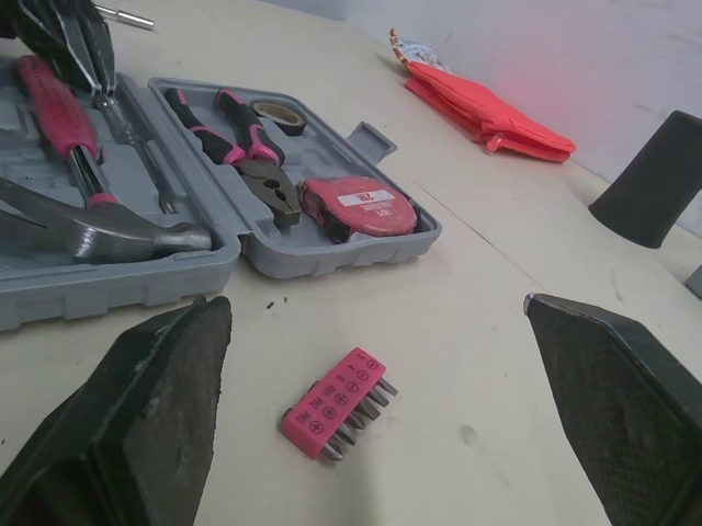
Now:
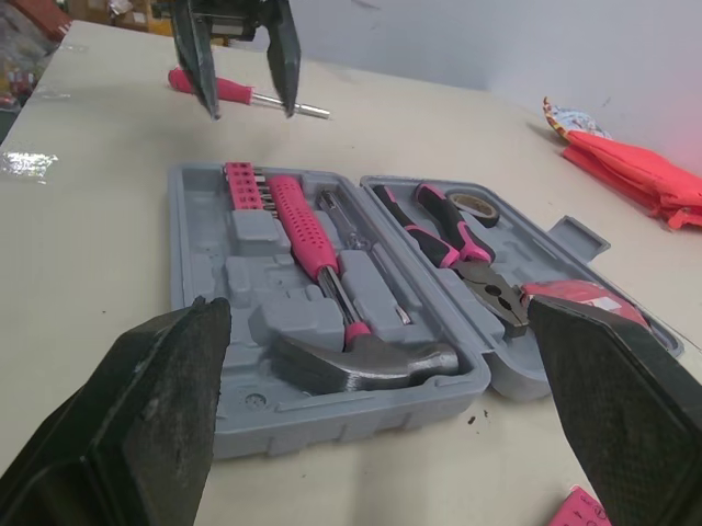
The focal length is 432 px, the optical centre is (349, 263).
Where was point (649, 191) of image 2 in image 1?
[473, 118]
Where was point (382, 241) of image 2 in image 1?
[156, 137]
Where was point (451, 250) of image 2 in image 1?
[234, 148]
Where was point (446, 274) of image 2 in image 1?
[225, 169]
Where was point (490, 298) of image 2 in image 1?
[267, 191]
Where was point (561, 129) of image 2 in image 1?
[405, 61]
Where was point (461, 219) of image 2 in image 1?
[256, 123]
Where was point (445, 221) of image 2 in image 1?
[243, 126]
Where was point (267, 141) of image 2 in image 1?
hidden
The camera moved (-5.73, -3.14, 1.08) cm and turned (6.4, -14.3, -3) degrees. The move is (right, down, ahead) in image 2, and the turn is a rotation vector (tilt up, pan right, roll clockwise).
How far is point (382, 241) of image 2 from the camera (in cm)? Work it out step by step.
Same point in image 1: (156, 137)
Lens distortion: small
Without the rotation = (156, 137) rotated by (-6.4, 14.3, 3) degrees = (283, 189)
Shift in x = 283 - 382 = -99 px
Pixels from centre = 283 - 349 = -66 px
Depth = (focal length * move right - pixels from centre * move ahead) / shift = (432 * (-5.73) - (-66) * 1.08) / (-99) = (-2475.36 - (-71.28)) / (-99) = -2404.08 / (-99) = 24.3 cm
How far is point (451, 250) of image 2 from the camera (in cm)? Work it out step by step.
Same point in image 1: (234, 148)
Lens distortion: small
Without the rotation = (234, 148) rotated by (-6.4, 14.3, 3) degrees = (350, 199)
Shift in x = 350 - 451 = -101 px
Pixels from centre = 350 - 349 = 1 px
Depth = (focal length * move right - pixels from centre * move ahead) / shift = (432 * (-5.73) - 1 * 1.08) / (-101) = (-2475.36 - 1.08) / (-101) = -2476.44 / (-101) = 24.5 cm
